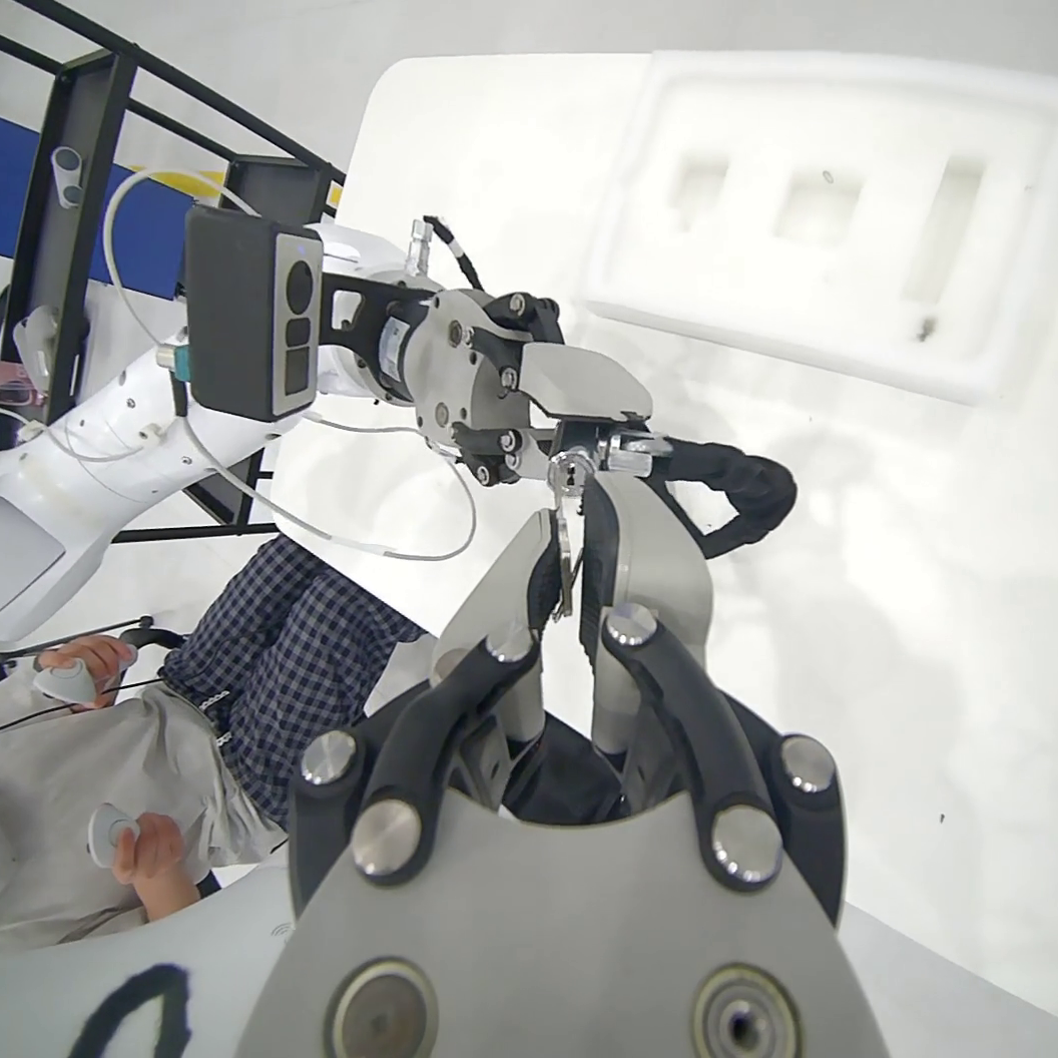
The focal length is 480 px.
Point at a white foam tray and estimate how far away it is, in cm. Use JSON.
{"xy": [863, 311], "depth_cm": 31.9}
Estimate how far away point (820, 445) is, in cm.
36.2
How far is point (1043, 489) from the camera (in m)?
0.303
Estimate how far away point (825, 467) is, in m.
0.361
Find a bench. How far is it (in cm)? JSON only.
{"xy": [960, 622], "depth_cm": 32.6}
